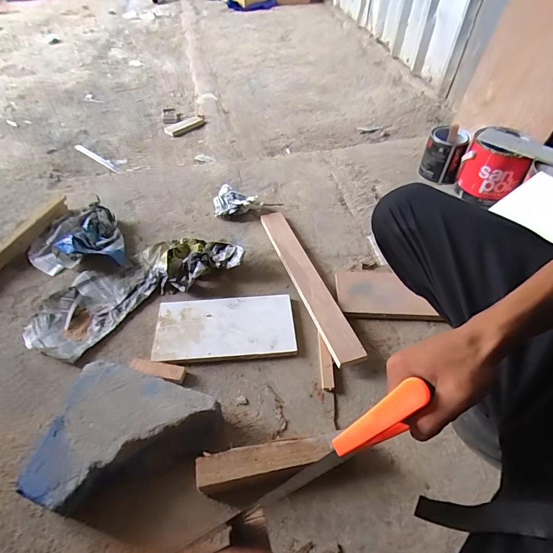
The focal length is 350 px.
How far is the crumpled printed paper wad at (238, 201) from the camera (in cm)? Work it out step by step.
Opposite edges: (212, 201), (258, 201)
Actual size ≈ 12.3 cm
Apparent size = 258 - 212 = 46 px
Depth = focal length · actual size / apparent size = 350 · 12.3 / 46 = 93.6 cm
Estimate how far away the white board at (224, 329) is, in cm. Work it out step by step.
Opposite edges: (153, 337), (294, 327)
Actual size ≈ 28.4 cm
Apparent size = √((294 - 153)² + (337 - 327)²) = 141 px
Depth = focal length · actual size / apparent size = 350 · 28.4 / 141 = 70.5 cm
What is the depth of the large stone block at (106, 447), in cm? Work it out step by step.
Opposite edges: (152, 375), (66, 514)
Actual size ≈ 24.7 cm
Apparent size = √((152 - 66)² + (514 - 375)²) = 163 px
Depth = focal length · actual size / apparent size = 350 · 24.7 / 163 = 53.0 cm
